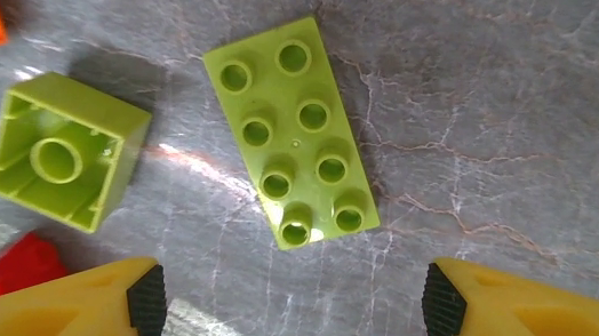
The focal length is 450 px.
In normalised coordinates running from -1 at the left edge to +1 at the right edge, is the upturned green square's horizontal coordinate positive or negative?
negative

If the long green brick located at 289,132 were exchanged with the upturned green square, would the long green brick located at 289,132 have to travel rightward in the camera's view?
no

